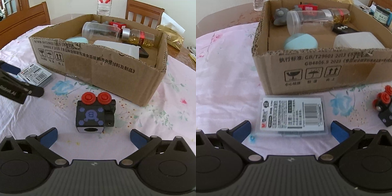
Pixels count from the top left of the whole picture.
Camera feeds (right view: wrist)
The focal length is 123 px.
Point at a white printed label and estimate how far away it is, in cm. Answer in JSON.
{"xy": [292, 114], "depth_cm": 14.5}
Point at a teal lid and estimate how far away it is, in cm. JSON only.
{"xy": [300, 42], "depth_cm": 17.9}
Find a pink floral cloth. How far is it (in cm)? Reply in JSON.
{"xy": [209, 74], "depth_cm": 19.0}
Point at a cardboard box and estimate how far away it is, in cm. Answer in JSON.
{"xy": [325, 74], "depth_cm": 14.1}
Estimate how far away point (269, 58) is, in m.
0.109
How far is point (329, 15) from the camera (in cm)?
23.6
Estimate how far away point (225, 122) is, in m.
0.145
